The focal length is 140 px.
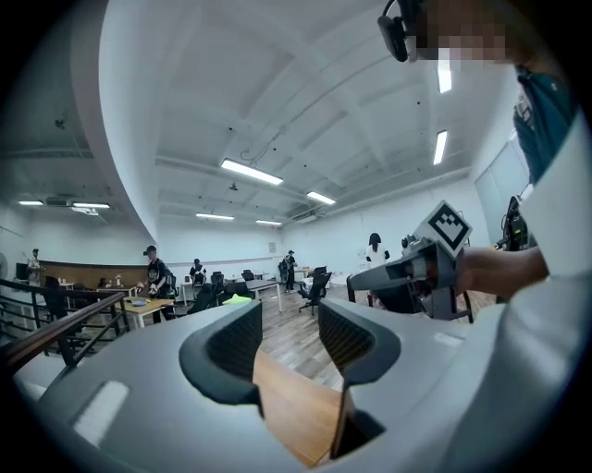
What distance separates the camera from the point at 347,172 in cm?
412.9

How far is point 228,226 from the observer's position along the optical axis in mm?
5833

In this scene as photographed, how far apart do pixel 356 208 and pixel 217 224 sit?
5703 millimetres

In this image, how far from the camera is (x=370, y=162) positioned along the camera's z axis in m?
3.65

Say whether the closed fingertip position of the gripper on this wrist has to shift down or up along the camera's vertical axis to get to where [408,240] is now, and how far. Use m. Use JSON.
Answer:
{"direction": "up", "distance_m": 0.043}

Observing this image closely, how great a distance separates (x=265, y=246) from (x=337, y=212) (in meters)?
3.69

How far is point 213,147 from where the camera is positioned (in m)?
2.41

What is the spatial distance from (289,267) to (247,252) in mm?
2363

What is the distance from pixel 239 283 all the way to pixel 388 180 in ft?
16.61

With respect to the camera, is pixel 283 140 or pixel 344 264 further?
pixel 344 264

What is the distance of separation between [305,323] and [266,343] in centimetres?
89.9

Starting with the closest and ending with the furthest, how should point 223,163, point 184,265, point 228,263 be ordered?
point 223,163 → point 184,265 → point 228,263

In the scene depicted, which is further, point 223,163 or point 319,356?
point 223,163

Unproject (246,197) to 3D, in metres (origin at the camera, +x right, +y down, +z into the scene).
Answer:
(-1.592, -1.288, 4.612)

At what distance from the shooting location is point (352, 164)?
376.5 centimetres

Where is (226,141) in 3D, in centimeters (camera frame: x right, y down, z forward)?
(-135.0, -189.1, 237.7)

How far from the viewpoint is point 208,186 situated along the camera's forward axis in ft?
11.64

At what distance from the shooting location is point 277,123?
7.328 feet

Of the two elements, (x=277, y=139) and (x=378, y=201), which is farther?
(x=378, y=201)

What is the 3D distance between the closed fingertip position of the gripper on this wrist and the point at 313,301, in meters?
3.26

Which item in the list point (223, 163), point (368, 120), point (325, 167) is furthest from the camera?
point (325, 167)

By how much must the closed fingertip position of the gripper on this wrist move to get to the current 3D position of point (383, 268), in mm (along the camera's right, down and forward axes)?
(112, -8, 53)

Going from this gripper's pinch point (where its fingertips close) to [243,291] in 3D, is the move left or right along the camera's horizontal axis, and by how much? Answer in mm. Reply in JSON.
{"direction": "left", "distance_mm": 681}

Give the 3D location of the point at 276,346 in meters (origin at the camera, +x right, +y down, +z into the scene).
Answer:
(-0.243, 1.678, 1.731)

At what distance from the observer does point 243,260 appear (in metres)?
6.01

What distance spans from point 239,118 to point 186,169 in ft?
5.42

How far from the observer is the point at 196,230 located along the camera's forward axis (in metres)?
4.91
